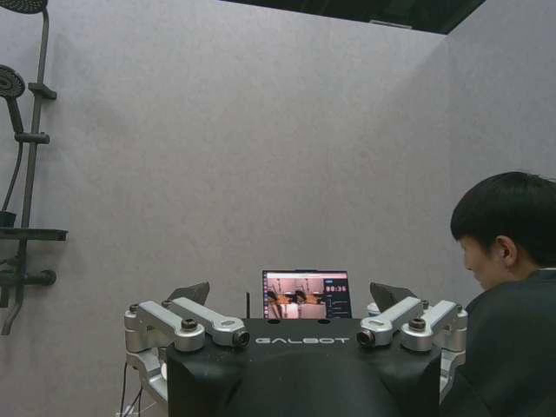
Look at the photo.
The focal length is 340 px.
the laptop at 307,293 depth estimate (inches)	50
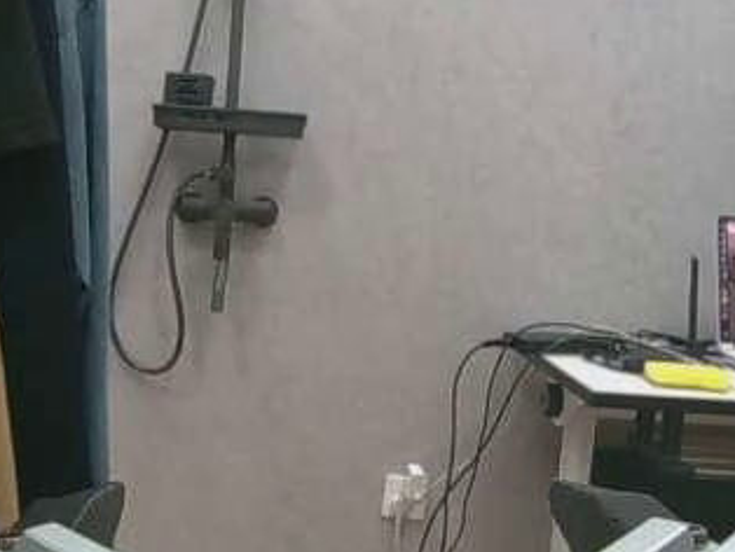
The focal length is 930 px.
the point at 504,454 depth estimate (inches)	73
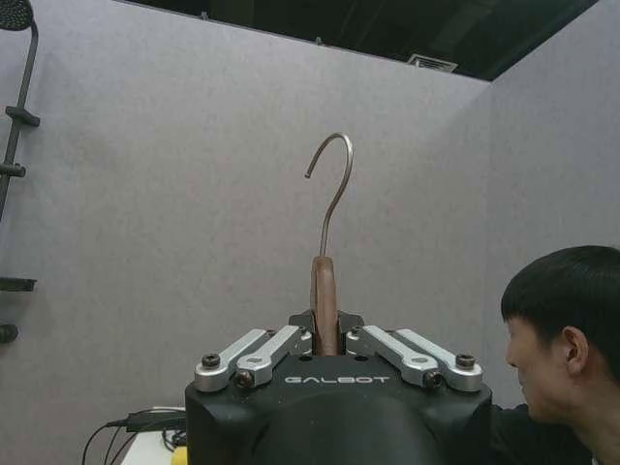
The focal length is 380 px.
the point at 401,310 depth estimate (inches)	59
